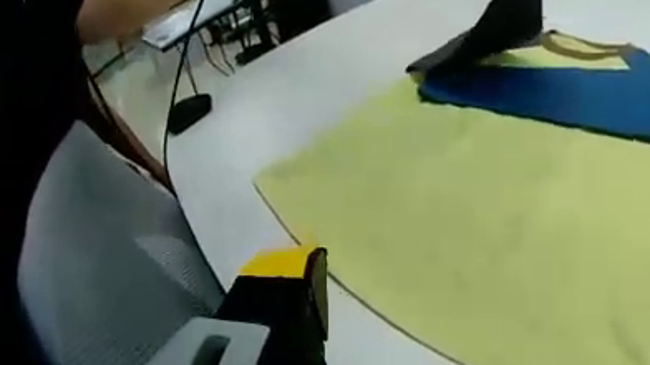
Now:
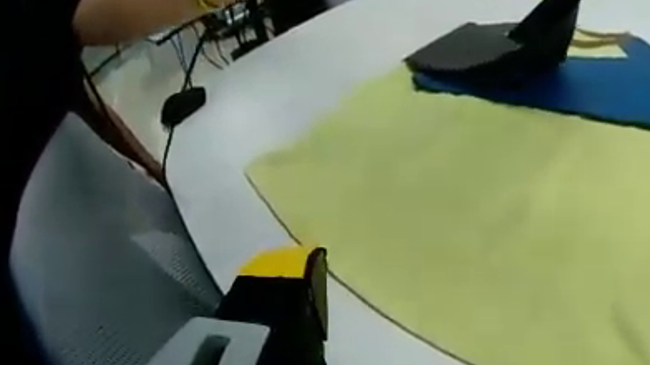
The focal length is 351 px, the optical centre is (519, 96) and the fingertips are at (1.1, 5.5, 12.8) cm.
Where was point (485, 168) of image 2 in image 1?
[488, 180]
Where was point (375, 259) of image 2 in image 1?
[379, 267]
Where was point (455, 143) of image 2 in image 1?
[459, 154]
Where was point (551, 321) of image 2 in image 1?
[550, 328]
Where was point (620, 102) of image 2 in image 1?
[623, 114]
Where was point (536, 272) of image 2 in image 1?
[536, 282]
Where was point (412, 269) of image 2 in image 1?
[415, 278]
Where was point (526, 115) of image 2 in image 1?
[529, 127]
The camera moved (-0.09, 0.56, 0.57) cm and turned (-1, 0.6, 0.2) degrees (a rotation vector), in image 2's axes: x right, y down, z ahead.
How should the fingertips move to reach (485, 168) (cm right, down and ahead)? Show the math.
Match in image 1: (488, 180)
Lens distortion: small
With the camera's turn undone = (488, 180) rotated by (1, -0.6, -0.2) degrees = (485, 174)
Shift in y = 174 - 168 = 6 px, too small to triangulate
Estimated depth ~ 27.2 cm
Right of the camera = (x - centre x) * depth / focal length = (485 - 519) * 27.2 / 351 = -2.6 cm
Down from the camera = (y - centre y) * depth / focal length = (168 - 96) * 27.2 / 351 = 5.6 cm
From the fingertips = (right, down, depth) - fingertips = (-2.6, 5.6, 27.2) - (1.1, 5.5, 12.8) = (-3.7, 0.1, 14.4) cm
Would closing now pinch that exact spot? no
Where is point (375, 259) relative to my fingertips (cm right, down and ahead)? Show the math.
Match in image 1: (379, 267)
Lens distortion: too large to triangulate
Estimated depth ~ 19.9 cm
Right of the camera ~ -9.5 cm
Down from the camera ~ 10.7 cm
From the fingertips = (right, down, depth) - fingertips = (-9.5, 10.7, 19.9) - (1.1, 5.5, 12.8) = (-10.6, 5.2, 7.1) cm
Would closing now pinch that exact spot? no
